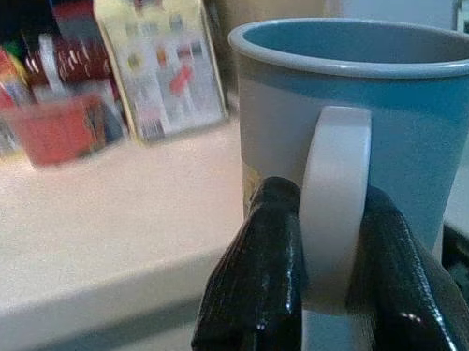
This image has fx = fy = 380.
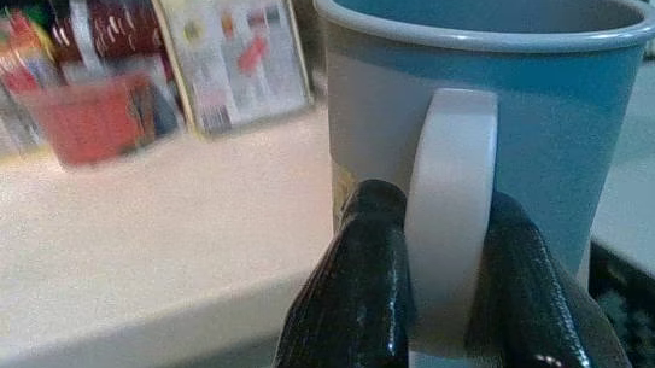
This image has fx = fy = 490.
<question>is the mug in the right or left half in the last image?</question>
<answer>right</answer>
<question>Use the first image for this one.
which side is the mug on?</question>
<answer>right</answer>
